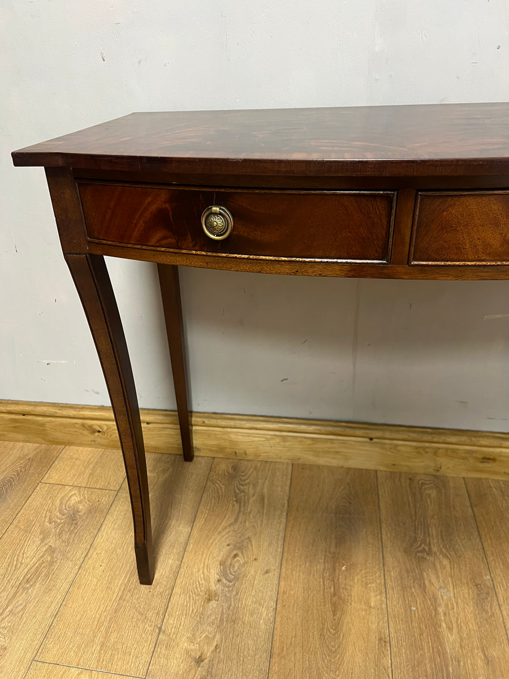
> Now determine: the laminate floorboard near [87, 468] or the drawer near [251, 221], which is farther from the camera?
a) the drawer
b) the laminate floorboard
b
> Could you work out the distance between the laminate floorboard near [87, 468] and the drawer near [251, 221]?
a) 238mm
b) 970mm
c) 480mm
b
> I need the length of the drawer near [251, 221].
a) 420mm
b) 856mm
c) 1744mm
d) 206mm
a
